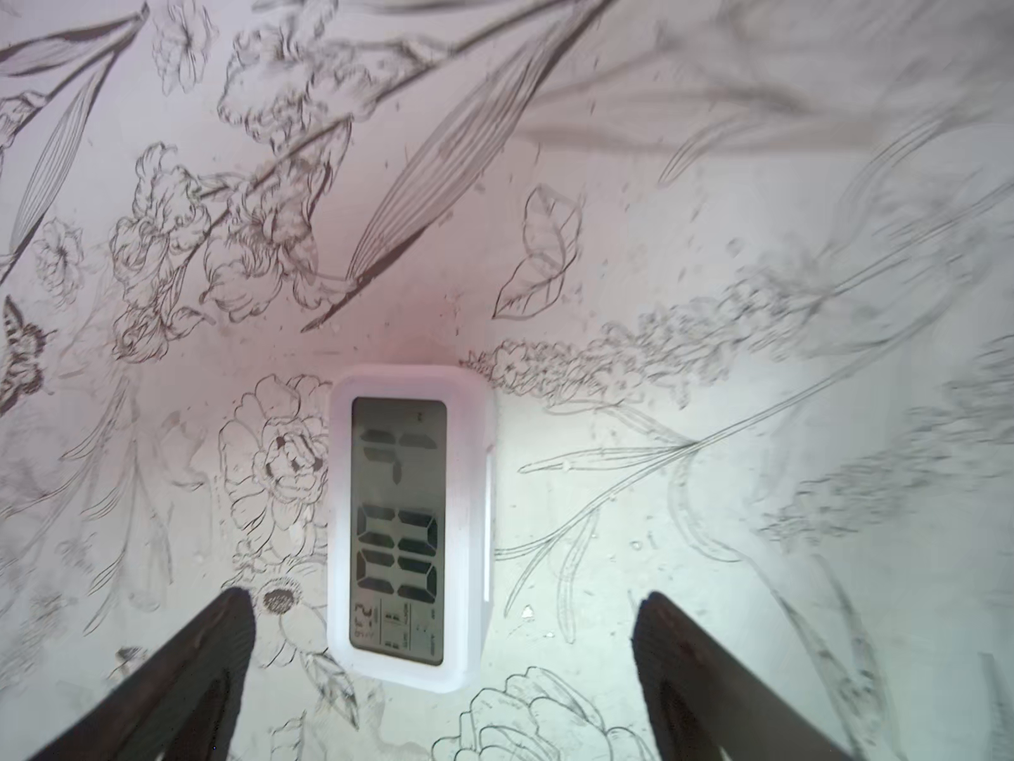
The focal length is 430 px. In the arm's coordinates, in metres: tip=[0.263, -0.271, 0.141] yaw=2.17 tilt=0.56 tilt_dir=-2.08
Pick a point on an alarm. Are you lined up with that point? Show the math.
Alarm: pixel (412, 416)
Spot straight below the gripper: (512, 482)
Gap right in the image ~ -0.040 m
Gap up in the image ~ 0.034 m
Image right, in the arm's axes = (cos(yaw), sin(yaw)) = (cos(2.17), sin(2.17)) = (-0.564, 0.826)
Image up, in the arm's axes = (-sin(yaw), cos(yaw)) = (-0.826, -0.564)
Move = gap right * image right + gap up * image up = -0.040 * (-0.564, 0.826) + 0.034 * (-0.826, -0.564) = (-0.006, -0.052) m
Target = tip + move = (0.263, -0.271) + (-0.006, -0.052) = (0.257, -0.323) m
Length of the move = sqrt((-0.006)**2 + (-0.052)**2) = 0.052 m
Lined up (within 0.02 m)? 0.052 >= 0.02, so no
